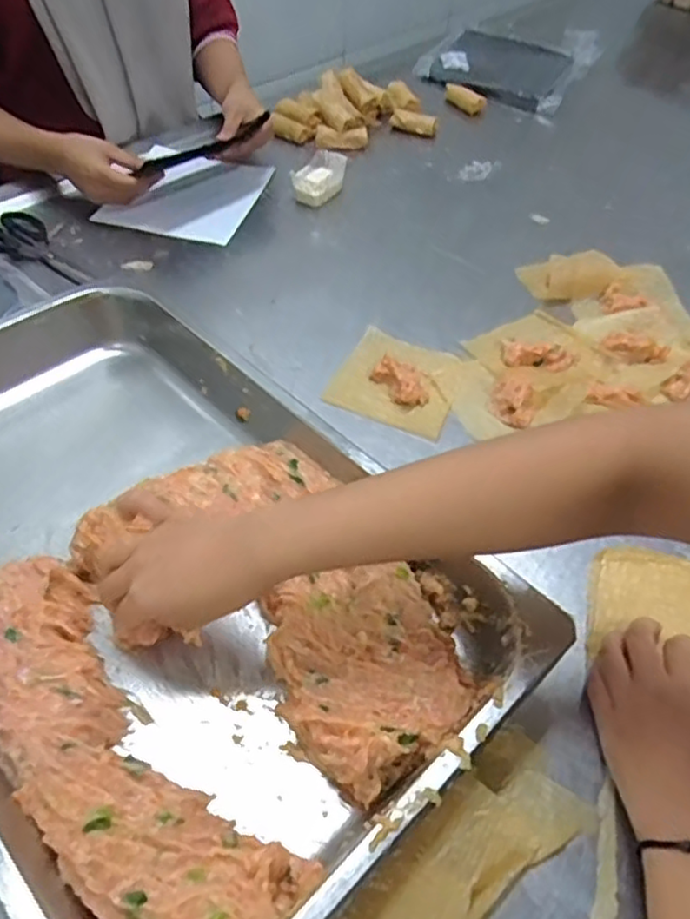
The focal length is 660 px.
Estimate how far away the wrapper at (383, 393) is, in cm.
64.5
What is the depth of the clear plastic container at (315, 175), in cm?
86.6
